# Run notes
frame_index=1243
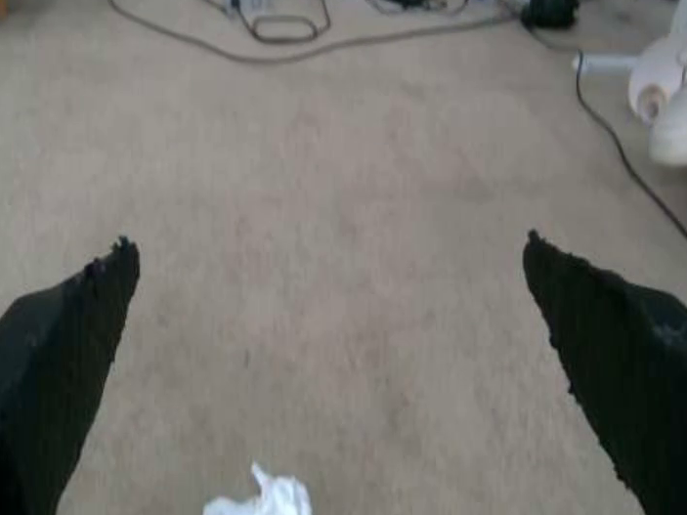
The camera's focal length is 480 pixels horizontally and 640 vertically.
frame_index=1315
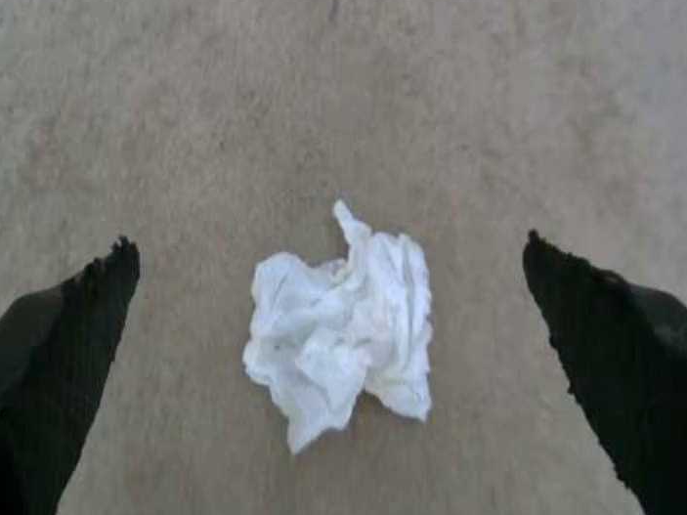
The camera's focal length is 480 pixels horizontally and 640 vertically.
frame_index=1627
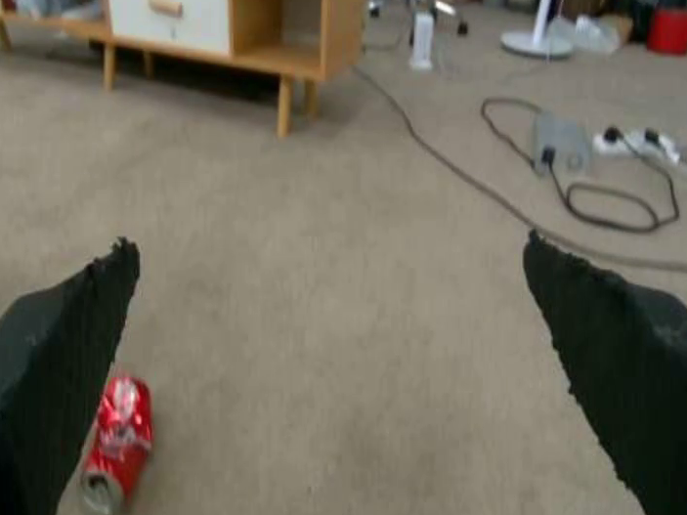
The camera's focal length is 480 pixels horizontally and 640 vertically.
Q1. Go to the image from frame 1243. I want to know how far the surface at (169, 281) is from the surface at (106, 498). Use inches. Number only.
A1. 10.5

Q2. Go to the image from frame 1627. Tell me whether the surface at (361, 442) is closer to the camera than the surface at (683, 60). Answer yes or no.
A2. yes

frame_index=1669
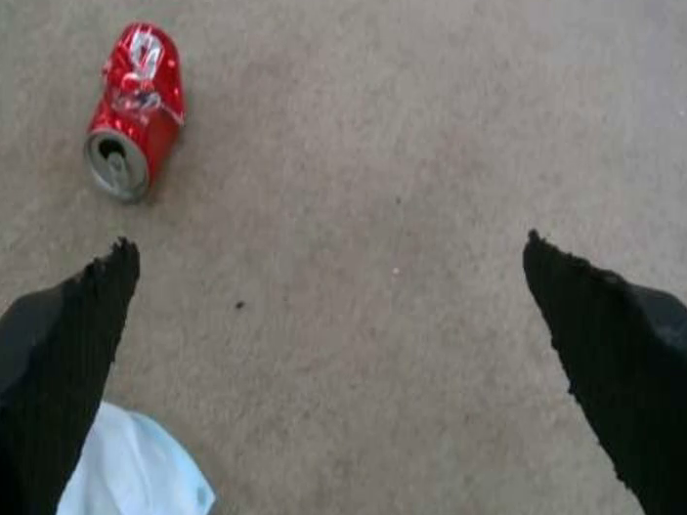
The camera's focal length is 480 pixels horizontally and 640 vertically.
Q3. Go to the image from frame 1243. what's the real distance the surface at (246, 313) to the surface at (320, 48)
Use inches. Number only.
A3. 33.8

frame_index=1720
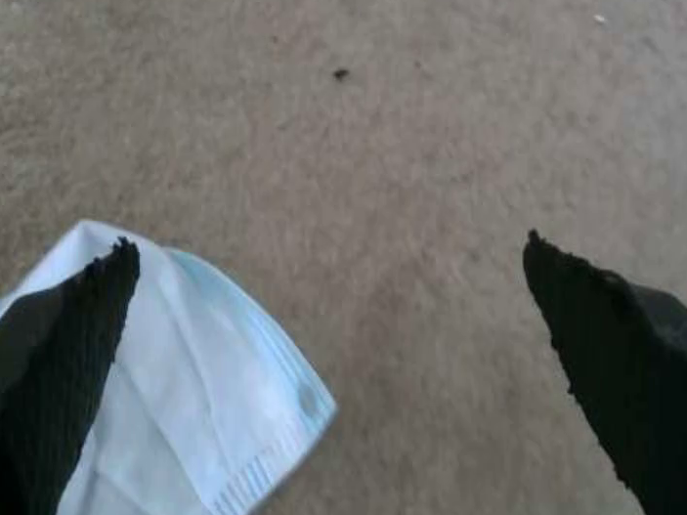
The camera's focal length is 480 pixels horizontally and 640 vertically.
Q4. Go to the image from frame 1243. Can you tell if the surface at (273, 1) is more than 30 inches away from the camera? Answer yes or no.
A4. yes

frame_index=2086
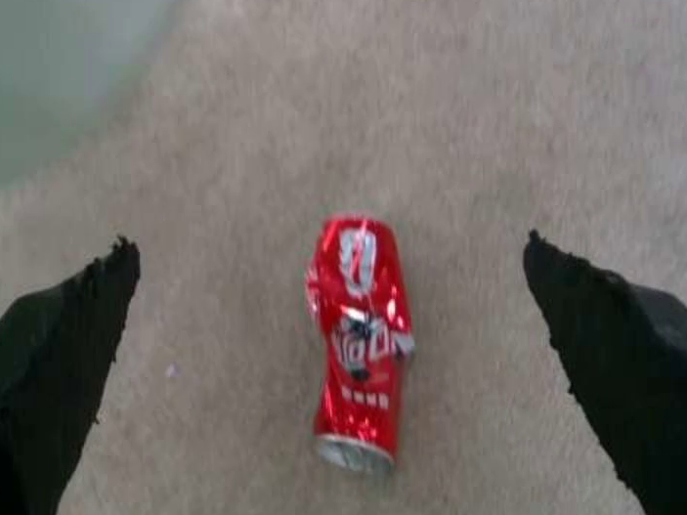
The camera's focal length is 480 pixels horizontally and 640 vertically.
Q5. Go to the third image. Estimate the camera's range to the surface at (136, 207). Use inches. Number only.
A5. 40.3

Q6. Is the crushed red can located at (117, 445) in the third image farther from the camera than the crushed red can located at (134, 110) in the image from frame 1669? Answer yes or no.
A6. yes

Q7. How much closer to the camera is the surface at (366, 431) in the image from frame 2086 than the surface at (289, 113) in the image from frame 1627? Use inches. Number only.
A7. 49.3

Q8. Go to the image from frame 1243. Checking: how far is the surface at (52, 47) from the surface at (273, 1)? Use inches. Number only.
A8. 27.9

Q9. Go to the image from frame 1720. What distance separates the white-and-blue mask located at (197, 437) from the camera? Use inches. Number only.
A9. 5.5

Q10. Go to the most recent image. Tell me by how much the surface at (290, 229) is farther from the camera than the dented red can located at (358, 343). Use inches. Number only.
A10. 3.6

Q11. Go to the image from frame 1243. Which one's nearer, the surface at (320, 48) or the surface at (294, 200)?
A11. surface at (294, 200)

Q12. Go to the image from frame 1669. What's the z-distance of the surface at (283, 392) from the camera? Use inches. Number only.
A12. 12.8

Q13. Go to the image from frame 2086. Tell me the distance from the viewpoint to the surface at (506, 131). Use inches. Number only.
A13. 16.9

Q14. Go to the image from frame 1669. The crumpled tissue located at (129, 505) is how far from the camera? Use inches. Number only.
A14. 10.2

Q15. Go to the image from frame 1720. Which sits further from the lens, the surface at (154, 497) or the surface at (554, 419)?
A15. surface at (554, 419)

